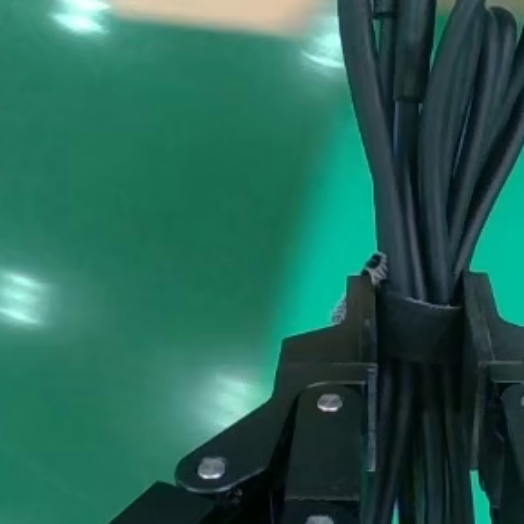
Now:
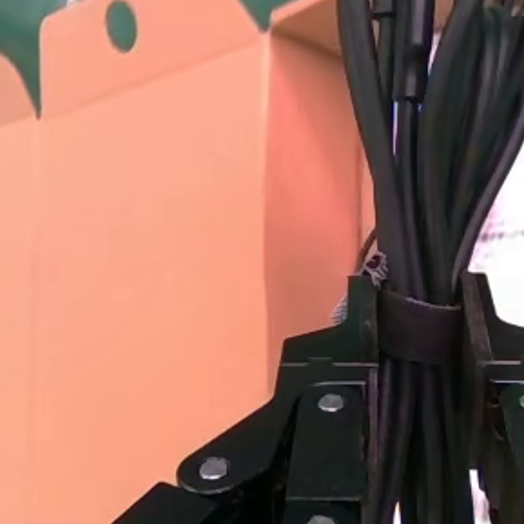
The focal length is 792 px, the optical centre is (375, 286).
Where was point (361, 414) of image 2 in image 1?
on the gripper
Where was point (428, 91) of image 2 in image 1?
moved
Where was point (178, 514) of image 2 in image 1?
on the gripper
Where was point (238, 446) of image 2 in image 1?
on the gripper
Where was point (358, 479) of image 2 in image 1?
on the gripper
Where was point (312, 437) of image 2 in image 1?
on the gripper
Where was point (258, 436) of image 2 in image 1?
on the gripper
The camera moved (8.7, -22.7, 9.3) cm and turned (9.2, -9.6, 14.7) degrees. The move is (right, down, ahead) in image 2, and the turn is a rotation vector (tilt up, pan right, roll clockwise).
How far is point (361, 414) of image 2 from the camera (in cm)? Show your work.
Match in image 1: it moves with the camera, so can't triangulate
Depth ≈ 11.9 cm
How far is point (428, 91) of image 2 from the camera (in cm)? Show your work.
Match in image 1: it moved, so can't triangulate
Depth ≈ 15.1 cm
